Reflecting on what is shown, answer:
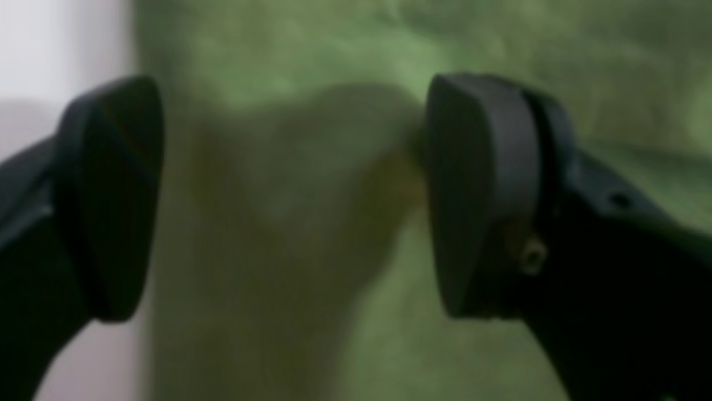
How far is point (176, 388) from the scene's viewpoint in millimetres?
148

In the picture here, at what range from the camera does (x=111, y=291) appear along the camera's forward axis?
9.0 centimetres

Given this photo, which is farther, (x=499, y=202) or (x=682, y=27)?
(x=682, y=27)

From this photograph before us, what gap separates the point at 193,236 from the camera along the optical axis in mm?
143

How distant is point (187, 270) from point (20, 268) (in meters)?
0.071

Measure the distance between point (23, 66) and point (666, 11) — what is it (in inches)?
6.42

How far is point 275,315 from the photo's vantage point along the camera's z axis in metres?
0.142

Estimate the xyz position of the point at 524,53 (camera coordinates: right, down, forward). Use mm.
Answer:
(41, -36, 140)

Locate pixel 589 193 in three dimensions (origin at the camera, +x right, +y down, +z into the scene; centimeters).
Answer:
(3.1, -0.1, 8.0)

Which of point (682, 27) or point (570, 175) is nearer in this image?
point (570, 175)

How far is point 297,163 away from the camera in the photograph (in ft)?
0.448

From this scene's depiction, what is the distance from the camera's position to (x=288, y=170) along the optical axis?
13.7cm

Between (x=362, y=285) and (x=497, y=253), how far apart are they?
0.059 meters

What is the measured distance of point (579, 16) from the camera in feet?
0.454

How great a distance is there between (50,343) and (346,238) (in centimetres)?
7.1

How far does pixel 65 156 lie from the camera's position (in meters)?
0.079

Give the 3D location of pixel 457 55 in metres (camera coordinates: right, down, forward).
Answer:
(0.025, -0.036, 0.140)

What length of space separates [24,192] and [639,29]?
0.135m

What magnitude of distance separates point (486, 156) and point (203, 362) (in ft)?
0.318

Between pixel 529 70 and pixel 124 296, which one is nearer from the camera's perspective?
pixel 124 296

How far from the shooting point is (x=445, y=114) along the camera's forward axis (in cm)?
10.0
